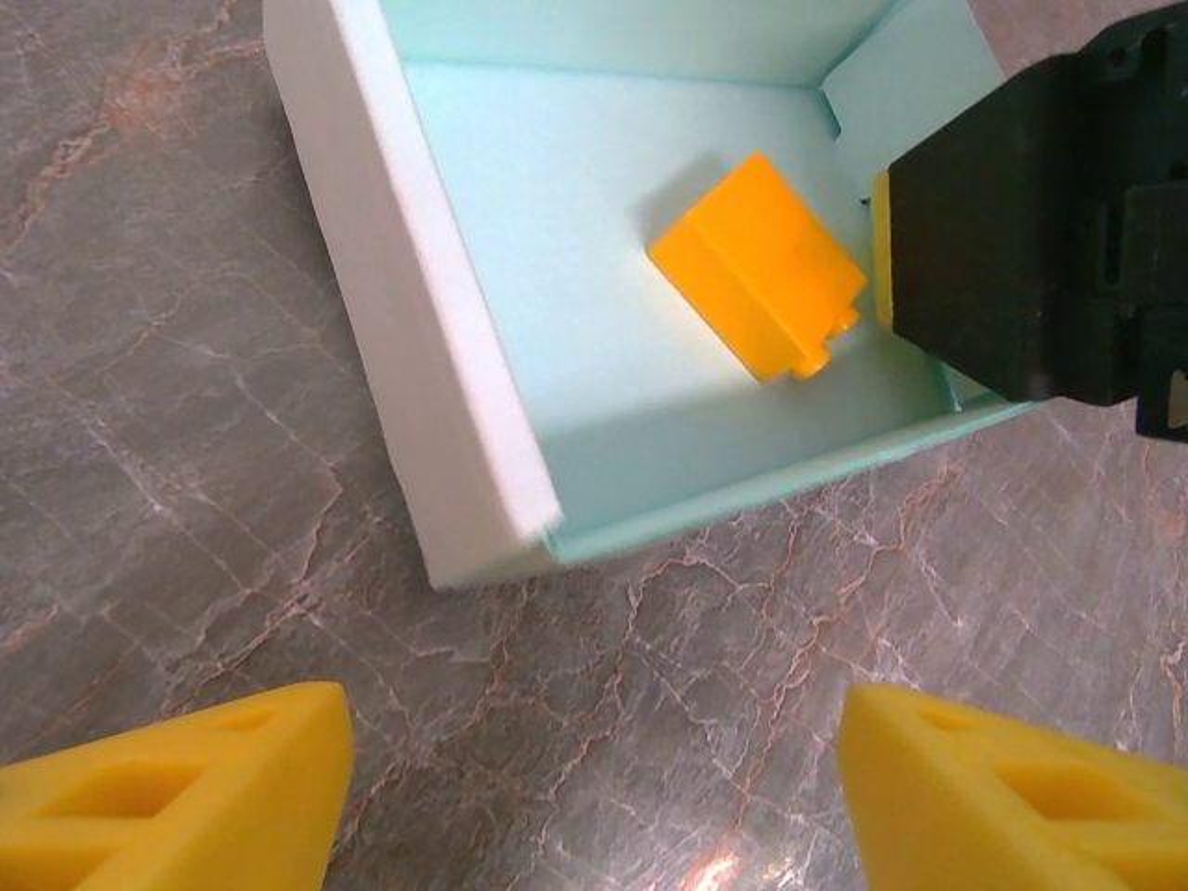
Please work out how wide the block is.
4.1 cm
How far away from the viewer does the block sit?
14.8 cm
